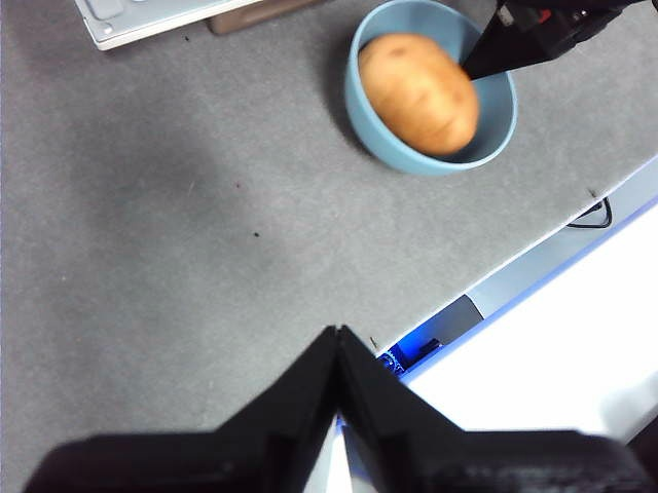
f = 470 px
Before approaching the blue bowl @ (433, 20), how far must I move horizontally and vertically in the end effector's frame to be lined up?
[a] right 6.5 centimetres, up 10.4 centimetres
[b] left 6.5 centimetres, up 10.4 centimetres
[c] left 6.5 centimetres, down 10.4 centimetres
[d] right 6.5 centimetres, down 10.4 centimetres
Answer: [a]
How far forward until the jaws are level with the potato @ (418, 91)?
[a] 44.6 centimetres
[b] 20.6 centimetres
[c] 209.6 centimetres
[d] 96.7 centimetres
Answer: [b]
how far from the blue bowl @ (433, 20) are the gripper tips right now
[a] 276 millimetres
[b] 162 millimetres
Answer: [a]
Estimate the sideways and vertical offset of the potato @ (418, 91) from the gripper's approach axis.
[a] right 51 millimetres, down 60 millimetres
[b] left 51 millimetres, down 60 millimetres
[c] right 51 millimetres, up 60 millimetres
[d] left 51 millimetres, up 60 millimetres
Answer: [c]
